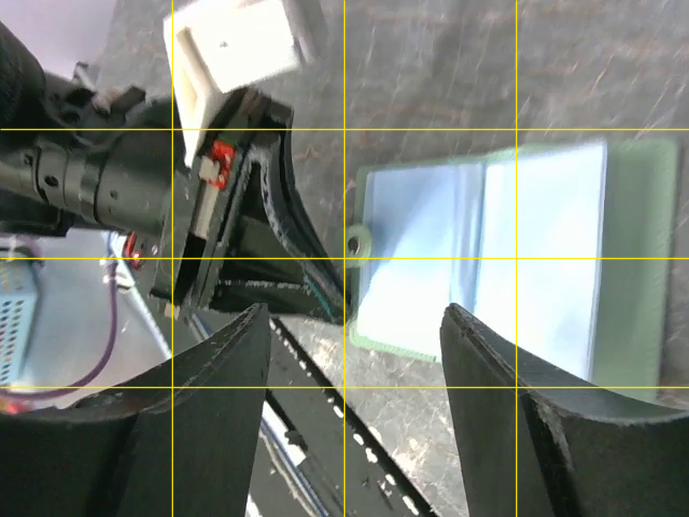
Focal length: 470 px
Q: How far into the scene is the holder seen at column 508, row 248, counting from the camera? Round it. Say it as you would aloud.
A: Twenty-one centimetres.
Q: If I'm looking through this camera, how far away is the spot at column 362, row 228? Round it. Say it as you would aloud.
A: Twenty-six centimetres.
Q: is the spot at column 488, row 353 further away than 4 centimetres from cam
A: Yes.
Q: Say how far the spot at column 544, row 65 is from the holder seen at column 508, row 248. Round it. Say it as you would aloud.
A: Eight centimetres.
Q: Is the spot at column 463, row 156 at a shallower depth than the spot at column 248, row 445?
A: No.
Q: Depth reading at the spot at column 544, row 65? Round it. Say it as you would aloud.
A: Twenty centimetres.
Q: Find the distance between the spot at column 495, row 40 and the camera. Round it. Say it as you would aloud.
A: Twenty-two centimetres.
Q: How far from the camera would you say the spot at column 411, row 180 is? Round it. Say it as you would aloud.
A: Twenty-five centimetres.
